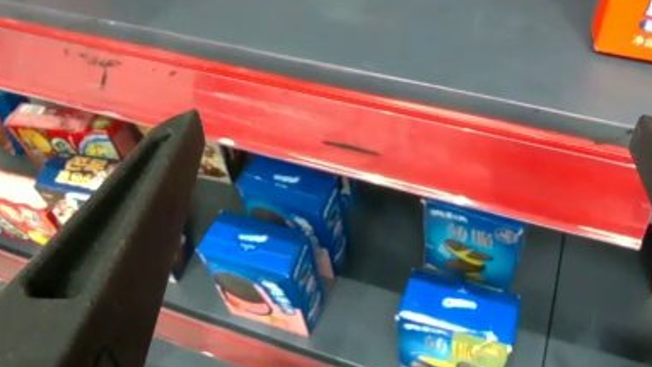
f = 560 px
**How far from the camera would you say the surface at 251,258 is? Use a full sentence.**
The surface at 251,258 sits 51.4 cm from the camera.

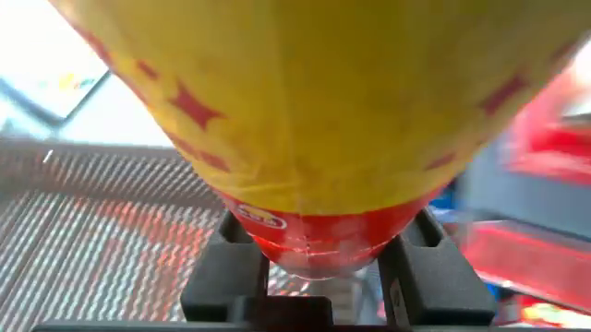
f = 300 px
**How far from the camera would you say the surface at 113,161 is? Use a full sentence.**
The surface at 113,161 sits 30.7 cm from the camera.

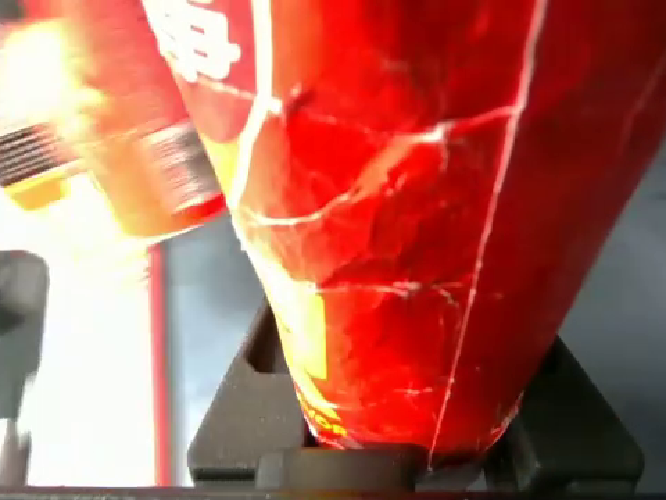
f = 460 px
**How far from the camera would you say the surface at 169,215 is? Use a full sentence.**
The surface at 169,215 sits 19.9 cm from the camera.

